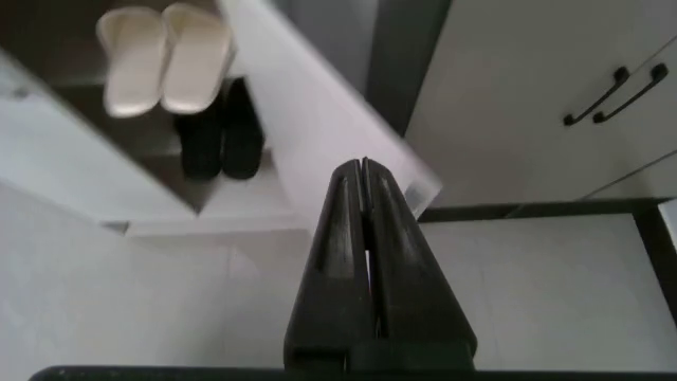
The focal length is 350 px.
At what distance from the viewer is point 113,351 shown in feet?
2.96

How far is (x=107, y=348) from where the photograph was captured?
0.90 meters

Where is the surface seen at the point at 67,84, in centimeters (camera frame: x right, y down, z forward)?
(-41.4, -16.2, 52.9)

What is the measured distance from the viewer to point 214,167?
0.69 meters

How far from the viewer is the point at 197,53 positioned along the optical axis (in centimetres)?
50.6

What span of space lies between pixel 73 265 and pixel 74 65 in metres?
0.69

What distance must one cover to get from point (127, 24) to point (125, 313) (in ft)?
2.50

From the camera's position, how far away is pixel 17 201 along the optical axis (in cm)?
104.9

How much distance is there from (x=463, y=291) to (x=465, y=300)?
0.075 ft

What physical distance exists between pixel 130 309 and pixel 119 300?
4.5 cm

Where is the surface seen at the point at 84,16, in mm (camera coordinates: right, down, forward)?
(-419, -288, 572)

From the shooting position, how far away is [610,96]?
0.47 meters

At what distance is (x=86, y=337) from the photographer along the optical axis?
91.1 cm

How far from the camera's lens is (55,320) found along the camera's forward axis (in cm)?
92.4

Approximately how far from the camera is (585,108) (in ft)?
1.60

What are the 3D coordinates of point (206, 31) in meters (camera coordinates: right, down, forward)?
(-0.192, -0.236, 0.513)

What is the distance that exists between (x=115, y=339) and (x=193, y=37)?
82.9 centimetres
